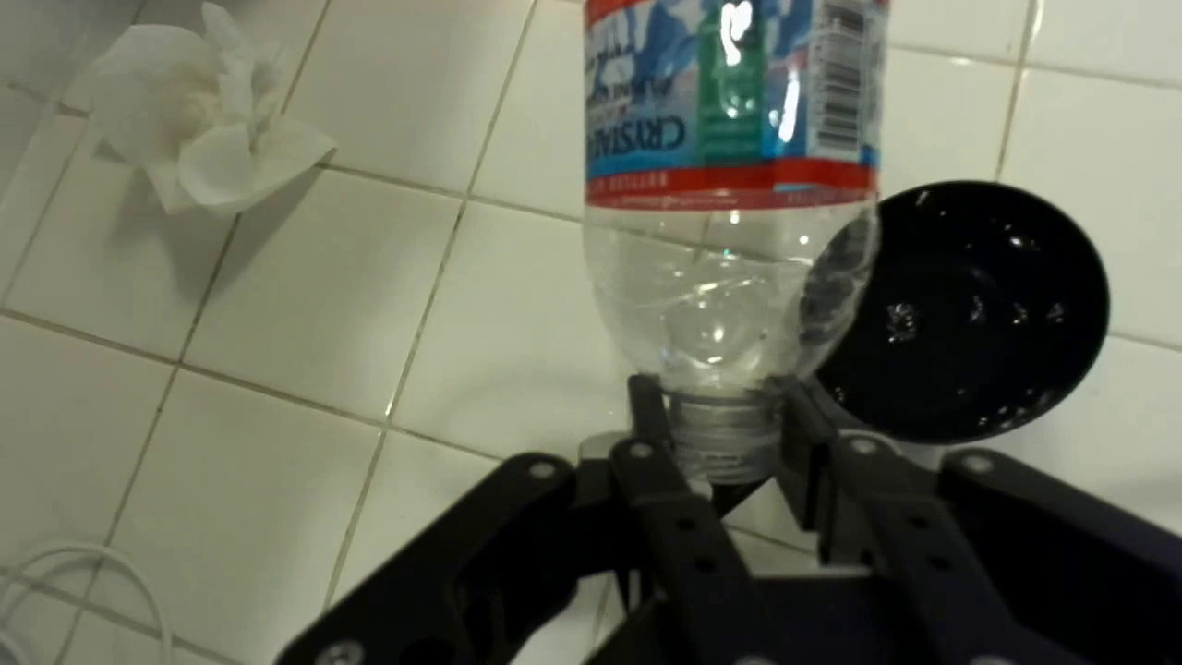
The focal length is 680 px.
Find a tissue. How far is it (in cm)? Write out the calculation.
Location: (186, 90)
Edge pixels: (126, 159), (281, 57)
Apparent size = sqrt((281 - 126)^2 + (159 - 57)^2) = 186 px
Real size: about 8.9 cm
Distance = focal length * real size / apparent size = 680 * 8.9 / 186 = 32.5 cm
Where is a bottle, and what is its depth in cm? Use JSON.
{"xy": [732, 89], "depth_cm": 12.8}
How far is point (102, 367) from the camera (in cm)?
32.8
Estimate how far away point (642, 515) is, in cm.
10.0
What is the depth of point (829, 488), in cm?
12.6
